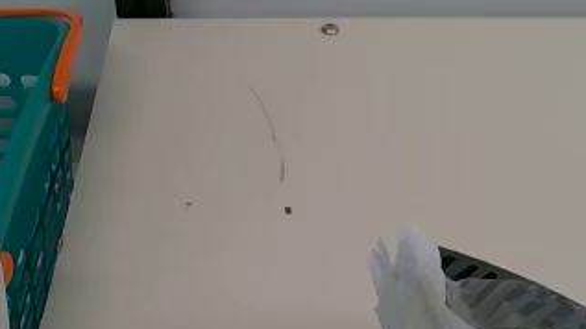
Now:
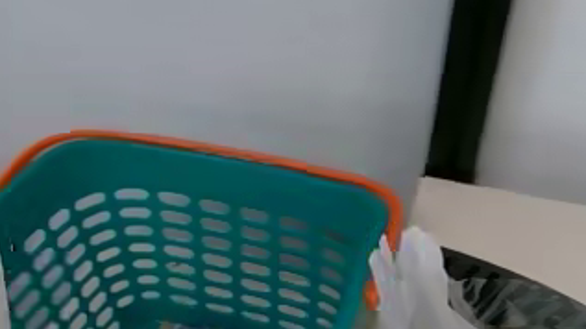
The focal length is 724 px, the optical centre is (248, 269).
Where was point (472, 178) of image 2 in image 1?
[165, 11]
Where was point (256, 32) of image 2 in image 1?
out of view
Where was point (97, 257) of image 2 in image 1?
out of view
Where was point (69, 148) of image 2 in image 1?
out of view
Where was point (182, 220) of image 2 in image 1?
out of view
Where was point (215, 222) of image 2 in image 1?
out of view
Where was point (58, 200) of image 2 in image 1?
out of view
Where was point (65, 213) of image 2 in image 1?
out of view
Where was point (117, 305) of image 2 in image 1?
out of view
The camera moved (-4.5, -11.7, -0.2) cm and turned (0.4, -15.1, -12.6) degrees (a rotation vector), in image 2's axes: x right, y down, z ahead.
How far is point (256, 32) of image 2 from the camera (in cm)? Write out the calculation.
In image 1: out of view, so can't triangulate
Depth by eye ≈ 57.9 cm
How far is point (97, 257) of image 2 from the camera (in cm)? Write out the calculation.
In image 1: out of view, so can't triangulate
Depth by eye ≈ 57.9 cm
